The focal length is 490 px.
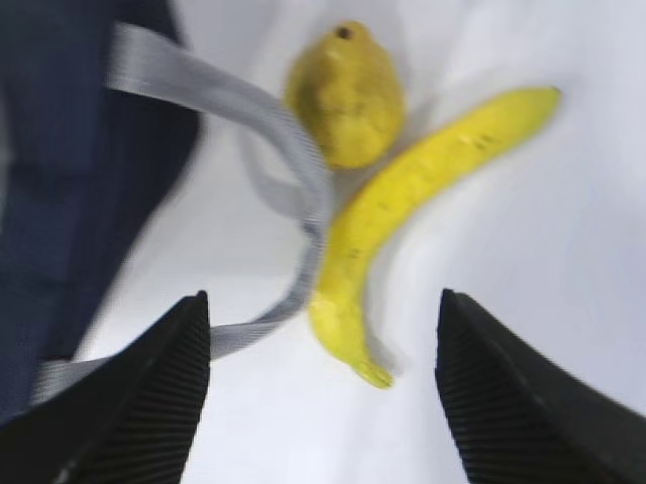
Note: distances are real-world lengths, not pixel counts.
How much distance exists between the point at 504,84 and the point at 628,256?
0.416 ft

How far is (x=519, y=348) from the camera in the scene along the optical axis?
9.2 centimetres

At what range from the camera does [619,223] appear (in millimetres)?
294

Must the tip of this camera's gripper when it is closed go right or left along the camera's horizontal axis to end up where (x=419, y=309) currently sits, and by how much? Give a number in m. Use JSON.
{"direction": "right", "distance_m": 0.062}

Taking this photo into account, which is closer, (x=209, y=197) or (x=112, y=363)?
(x=112, y=363)

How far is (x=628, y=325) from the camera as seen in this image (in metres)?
0.29

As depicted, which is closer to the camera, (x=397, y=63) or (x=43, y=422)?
(x=43, y=422)

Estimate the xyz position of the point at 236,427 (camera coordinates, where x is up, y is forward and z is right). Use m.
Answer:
(-0.144, 0.352, -0.063)

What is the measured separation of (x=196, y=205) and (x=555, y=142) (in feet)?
0.81

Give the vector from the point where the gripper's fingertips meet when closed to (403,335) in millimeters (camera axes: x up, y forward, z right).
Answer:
(-48, 204, 52)

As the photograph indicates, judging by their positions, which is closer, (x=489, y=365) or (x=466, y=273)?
(x=489, y=365)

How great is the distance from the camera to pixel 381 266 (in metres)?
0.33

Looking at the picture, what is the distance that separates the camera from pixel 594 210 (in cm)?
29.8

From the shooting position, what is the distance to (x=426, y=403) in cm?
31.9

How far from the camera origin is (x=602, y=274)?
295 millimetres

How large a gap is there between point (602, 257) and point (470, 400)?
23.9cm

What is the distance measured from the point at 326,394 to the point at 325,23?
0.843 ft

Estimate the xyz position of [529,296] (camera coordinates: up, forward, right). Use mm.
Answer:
(-45, 305, 125)

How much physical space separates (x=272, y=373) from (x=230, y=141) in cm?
16.9

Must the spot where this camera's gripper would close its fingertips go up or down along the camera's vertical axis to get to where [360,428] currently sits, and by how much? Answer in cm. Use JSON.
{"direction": "down", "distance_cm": 11.0}

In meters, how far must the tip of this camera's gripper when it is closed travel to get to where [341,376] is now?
0.23

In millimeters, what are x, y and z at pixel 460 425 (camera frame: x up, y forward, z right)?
(-42, 105, 28)

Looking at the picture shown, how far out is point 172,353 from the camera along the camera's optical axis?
9.3 centimetres

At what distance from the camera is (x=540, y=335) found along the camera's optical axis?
0.993ft
